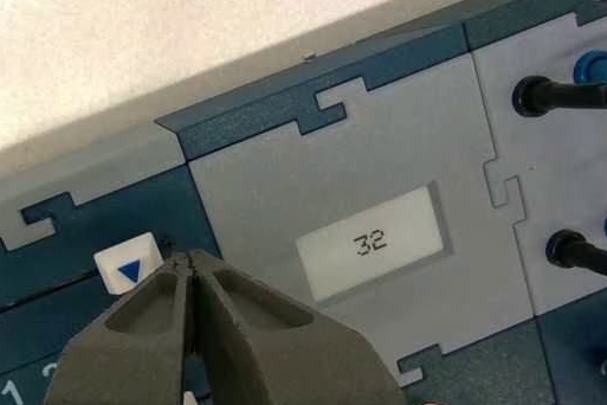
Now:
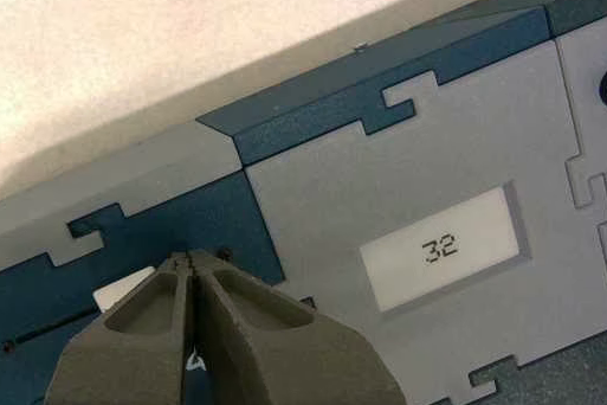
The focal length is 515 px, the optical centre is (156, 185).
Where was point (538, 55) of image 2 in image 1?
[457, 66]
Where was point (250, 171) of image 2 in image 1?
[192, 165]
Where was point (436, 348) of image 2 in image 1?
[366, 336]
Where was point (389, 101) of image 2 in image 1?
[322, 104]
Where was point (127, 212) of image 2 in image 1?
[76, 201]
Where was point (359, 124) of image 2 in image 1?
[294, 125]
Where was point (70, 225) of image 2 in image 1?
[23, 212]
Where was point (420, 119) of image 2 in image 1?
[351, 121]
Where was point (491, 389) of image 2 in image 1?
[418, 375]
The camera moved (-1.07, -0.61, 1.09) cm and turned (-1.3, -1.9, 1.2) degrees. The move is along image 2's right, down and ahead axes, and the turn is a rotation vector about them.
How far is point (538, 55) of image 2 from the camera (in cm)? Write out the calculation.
Same point in image 1: (457, 66)
Lens distortion: too large to triangulate
Depth ~ 14.9 cm
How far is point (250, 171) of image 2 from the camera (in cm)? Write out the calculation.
Same point in image 1: (192, 165)
Lens distortion: small
Without the rotation = (192, 165) rotated by (1.3, 1.9, -1.2) degrees = (209, 152)
Parallax in x = 209 - 250 = -41 px
Pixels from centre = 209 - 156 = 53 px
Depth = (focal length * move right - pixels from centre * move ahead) / parallax = (515 * (-1.07) - 53 * 1.09) / (-41) = (-551.05 - 57.77) / (-41) = -608.82 / (-41) = 14.8 cm
